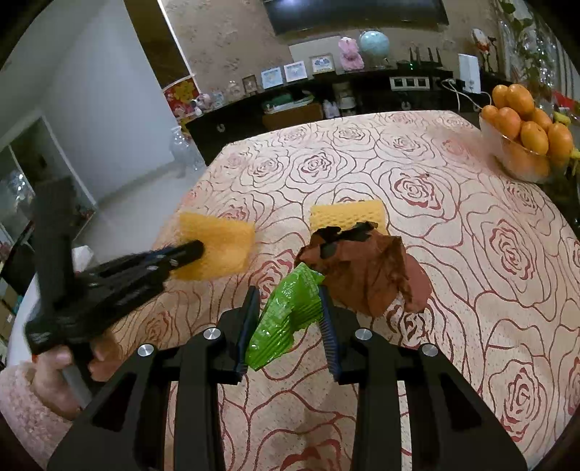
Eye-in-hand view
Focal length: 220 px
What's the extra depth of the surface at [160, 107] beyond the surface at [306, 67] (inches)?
21.6 inches
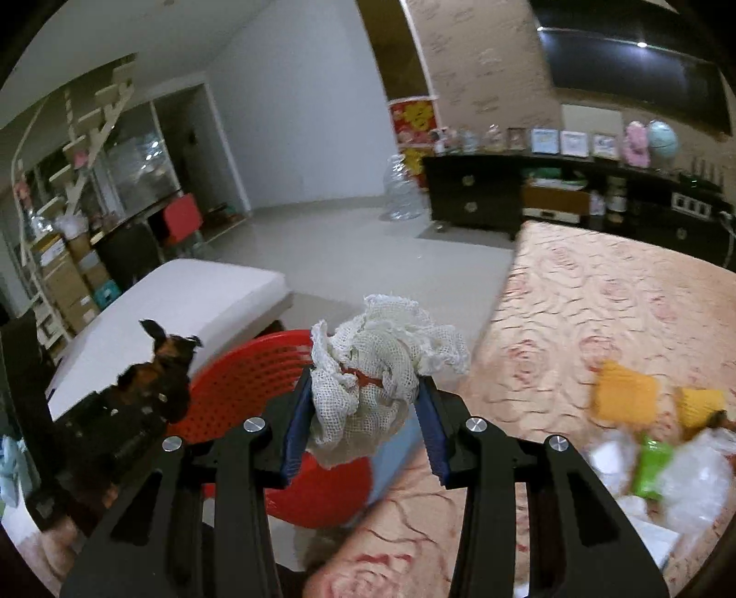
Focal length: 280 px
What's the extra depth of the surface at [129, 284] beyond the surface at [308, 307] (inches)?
18.0 inches
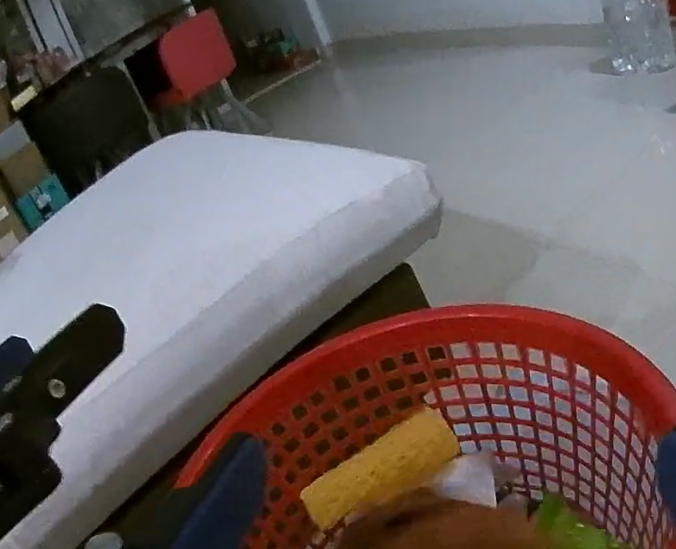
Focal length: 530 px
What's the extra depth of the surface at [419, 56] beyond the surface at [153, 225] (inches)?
76.7 inches
